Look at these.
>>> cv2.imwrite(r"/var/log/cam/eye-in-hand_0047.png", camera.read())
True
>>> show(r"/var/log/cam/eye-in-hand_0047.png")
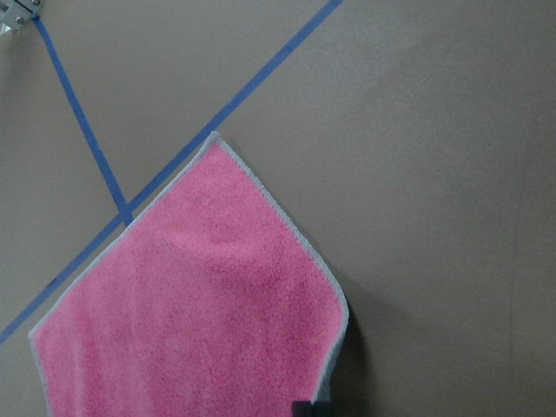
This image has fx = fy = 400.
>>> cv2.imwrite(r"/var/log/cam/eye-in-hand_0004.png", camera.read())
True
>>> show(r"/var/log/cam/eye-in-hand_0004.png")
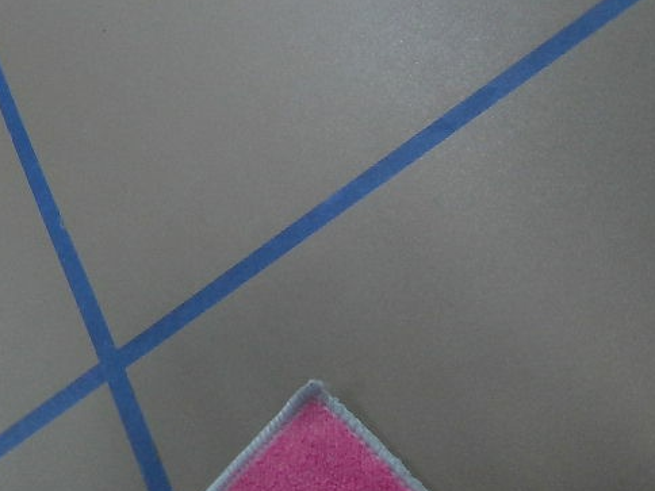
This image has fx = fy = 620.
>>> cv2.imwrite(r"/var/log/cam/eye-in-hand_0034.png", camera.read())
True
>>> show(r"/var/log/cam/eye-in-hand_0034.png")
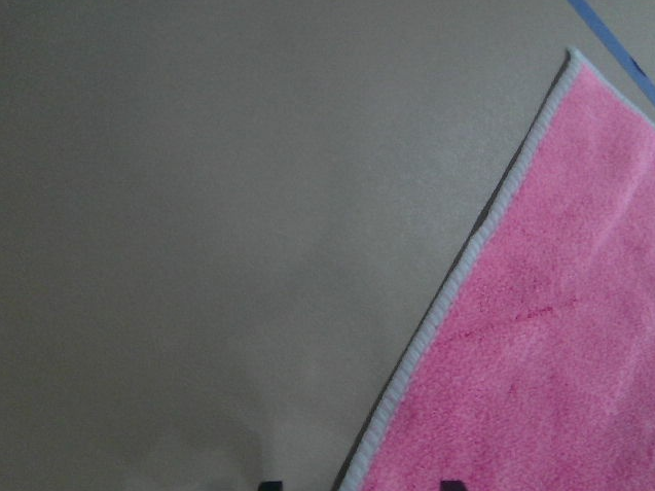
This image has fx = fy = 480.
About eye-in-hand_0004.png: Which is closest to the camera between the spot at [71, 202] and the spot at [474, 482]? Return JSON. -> {"answer": "spot at [474, 482]"}
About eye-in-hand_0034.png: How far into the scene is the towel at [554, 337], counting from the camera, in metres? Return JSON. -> {"answer_m": 0.214}
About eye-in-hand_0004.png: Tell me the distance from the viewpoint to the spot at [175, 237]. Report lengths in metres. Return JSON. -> {"answer_m": 0.298}
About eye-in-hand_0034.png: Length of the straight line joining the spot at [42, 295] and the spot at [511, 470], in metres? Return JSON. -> {"answer_m": 0.191}
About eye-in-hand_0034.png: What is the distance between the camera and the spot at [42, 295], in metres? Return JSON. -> {"answer_m": 0.148}
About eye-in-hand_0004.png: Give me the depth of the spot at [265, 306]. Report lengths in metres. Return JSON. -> {"answer_m": 0.270}
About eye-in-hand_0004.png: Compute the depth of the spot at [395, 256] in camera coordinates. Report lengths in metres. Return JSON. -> {"answer_m": 0.259}
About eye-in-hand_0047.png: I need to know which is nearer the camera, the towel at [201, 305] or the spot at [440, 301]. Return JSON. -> {"answer": "spot at [440, 301]"}
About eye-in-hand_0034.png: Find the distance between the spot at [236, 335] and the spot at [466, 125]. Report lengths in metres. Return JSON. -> {"answer_m": 0.134}
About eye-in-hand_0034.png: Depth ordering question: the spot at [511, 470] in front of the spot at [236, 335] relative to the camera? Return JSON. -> {"answer": false}
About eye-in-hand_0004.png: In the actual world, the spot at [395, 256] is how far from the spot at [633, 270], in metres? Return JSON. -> {"answer_m": 0.088}
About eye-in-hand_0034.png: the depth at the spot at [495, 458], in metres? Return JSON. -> {"answer_m": 0.197}
